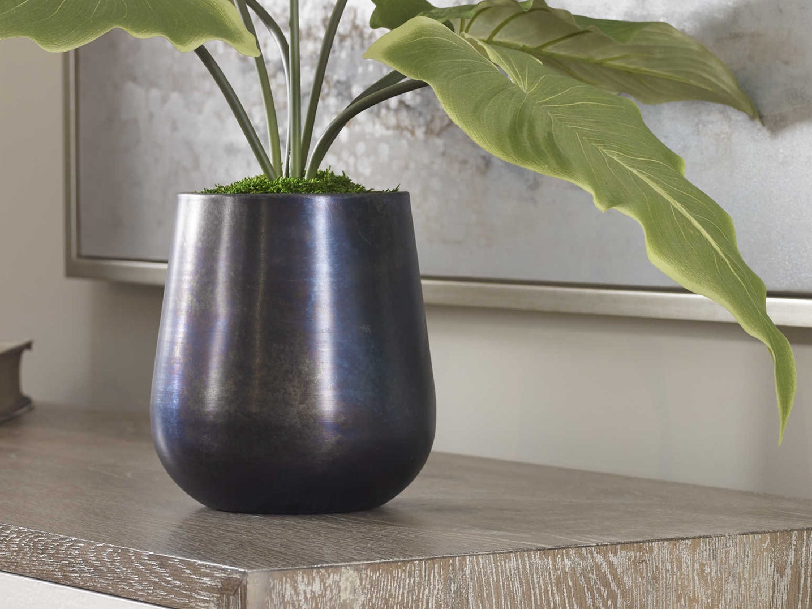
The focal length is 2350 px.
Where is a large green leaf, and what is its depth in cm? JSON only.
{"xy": [591, 162], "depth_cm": 127.5}
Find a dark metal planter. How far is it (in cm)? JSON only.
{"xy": [293, 354], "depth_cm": 136.3}
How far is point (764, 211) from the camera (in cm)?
150.0
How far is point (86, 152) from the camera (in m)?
2.01
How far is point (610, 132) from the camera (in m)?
1.30
